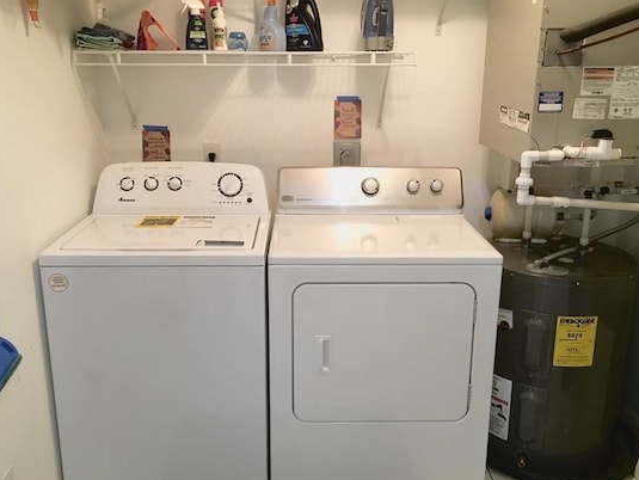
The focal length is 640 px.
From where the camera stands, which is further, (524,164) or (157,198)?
(157,198)

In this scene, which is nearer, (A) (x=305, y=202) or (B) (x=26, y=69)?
(B) (x=26, y=69)

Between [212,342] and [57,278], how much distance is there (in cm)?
47

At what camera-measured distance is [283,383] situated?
1.92m

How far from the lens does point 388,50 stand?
225cm

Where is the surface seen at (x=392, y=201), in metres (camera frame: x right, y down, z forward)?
(0.26, -0.14, 2.27)

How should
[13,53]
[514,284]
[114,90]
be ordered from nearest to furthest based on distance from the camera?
[13,53] → [514,284] → [114,90]

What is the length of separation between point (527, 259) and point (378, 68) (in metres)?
0.92

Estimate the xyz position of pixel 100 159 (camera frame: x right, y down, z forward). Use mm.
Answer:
(-831, -306, 2423)

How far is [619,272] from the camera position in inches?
80.1

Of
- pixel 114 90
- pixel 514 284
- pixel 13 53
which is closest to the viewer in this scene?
pixel 13 53

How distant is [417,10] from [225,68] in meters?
0.76

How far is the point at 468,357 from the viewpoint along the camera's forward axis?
1922 millimetres

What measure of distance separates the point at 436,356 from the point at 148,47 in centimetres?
145

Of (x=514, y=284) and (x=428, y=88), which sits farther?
(x=428, y=88)

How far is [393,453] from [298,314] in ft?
1.85

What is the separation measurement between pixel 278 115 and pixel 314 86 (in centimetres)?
18

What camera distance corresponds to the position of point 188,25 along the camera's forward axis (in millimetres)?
2266

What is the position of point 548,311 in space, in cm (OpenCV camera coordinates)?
(73, 23, 202)

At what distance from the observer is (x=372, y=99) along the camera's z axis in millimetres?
2478

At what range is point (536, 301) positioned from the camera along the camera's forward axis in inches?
80.0

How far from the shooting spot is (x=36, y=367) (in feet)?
5.97

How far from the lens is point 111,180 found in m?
2.25
